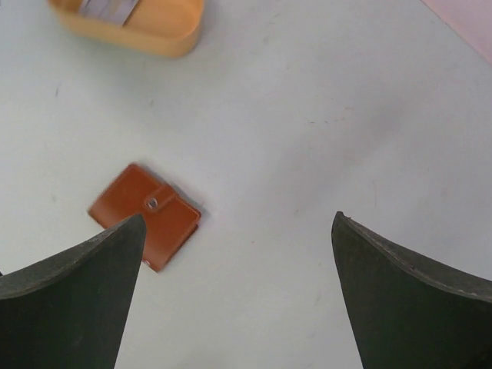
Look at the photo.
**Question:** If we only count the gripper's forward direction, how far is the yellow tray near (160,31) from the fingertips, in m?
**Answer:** Close to 0.360 metres.

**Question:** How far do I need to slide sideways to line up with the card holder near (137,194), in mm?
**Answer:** Approximately 115 millimetres left.

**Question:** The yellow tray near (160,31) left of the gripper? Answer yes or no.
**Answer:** Yes

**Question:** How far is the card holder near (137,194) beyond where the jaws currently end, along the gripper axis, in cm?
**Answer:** 14.5 centimetres ahead.

